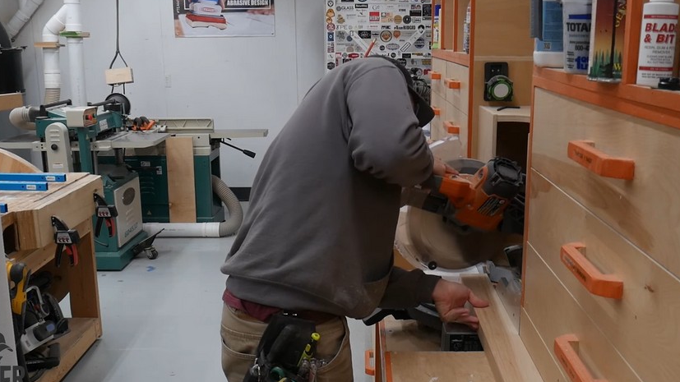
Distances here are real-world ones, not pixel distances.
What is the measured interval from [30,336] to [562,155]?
2.03 m

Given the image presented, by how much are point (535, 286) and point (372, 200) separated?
430 millimetres

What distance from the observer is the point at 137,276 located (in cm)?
385

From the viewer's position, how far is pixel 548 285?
4.09 ft

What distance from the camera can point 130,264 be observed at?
4046 millimetres

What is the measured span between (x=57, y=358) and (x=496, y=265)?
1.73 meters

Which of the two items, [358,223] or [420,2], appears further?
[420,2]

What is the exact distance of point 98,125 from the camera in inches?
154

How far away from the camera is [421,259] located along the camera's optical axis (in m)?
1.93

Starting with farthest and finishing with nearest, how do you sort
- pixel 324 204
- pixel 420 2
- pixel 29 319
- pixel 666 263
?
pixel 420 2
pixel 29 319
pixel 324 204
pixel 666 263

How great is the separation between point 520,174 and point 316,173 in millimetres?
588

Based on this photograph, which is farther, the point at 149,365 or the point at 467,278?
the point at 149,365

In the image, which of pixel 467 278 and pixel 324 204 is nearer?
pixel 324 204

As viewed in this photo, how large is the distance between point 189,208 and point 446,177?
328 centimetres

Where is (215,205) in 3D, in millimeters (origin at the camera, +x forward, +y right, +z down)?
(4874, -976, 115)

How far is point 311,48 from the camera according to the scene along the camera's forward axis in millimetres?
5518

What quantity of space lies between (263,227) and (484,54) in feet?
3.25

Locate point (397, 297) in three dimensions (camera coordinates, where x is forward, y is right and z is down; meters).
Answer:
(1.65, 0.15, 0.29)

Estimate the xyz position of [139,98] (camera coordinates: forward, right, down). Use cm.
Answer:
(564, -181, -83)

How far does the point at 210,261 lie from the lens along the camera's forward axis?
4074mm

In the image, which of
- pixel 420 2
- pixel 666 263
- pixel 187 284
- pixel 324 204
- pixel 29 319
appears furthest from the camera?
pixel 420 2

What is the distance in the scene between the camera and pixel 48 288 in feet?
9.28

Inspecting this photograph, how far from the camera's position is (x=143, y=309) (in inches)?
133
